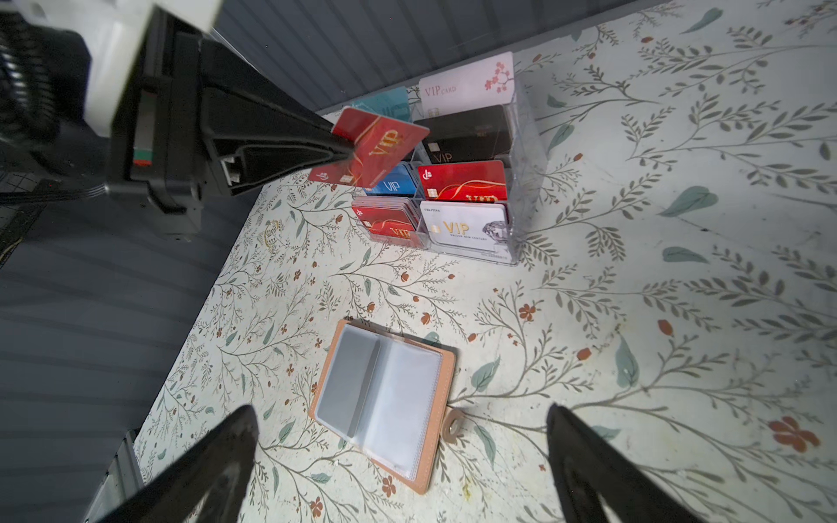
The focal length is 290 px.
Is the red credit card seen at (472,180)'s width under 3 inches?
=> Yes.
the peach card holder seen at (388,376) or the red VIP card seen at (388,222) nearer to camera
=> peach card holder
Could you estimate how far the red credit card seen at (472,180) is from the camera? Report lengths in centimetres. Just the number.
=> 25
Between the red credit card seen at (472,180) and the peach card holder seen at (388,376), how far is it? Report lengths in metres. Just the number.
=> 0.19
